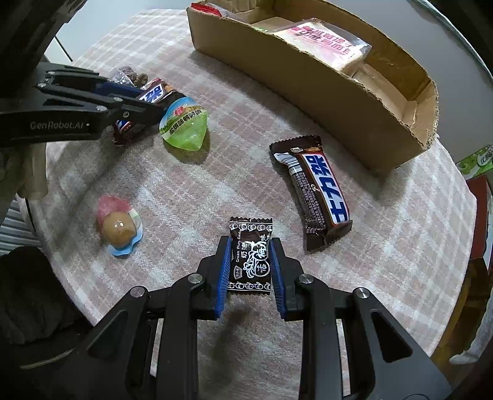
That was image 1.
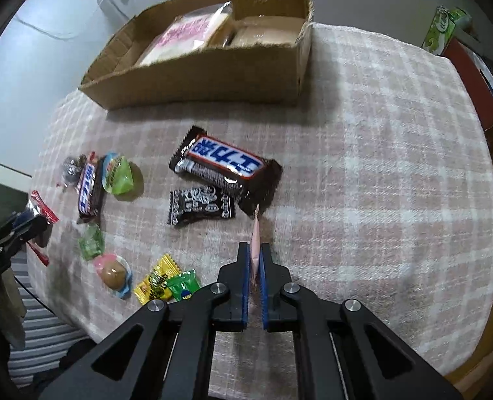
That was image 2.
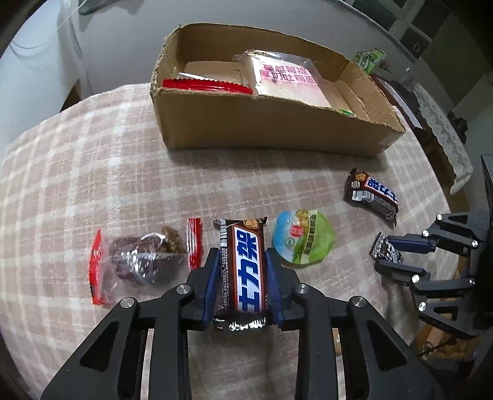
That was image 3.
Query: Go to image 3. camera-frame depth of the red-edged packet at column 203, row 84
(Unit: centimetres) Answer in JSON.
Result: {"estimate_cm": 9.7}
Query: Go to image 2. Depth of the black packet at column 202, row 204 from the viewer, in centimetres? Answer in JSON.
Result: {"estimate_cm": 13.8}
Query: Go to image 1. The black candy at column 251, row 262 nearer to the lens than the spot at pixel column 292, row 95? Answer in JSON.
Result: {"estimate": true}
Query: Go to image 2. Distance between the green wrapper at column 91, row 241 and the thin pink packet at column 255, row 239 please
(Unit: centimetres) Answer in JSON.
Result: {"estimate_cm": 17.2}
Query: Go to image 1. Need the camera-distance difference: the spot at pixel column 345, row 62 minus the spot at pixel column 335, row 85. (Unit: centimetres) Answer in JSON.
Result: {"estimate_cm": 2.9}
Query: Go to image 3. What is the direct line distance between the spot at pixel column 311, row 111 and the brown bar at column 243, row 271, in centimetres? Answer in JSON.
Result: {"estimate_cm": 11.5}
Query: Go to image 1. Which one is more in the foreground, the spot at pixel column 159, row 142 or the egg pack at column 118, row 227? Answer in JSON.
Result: {"estimate": "egg pack at column 118, row 227"}
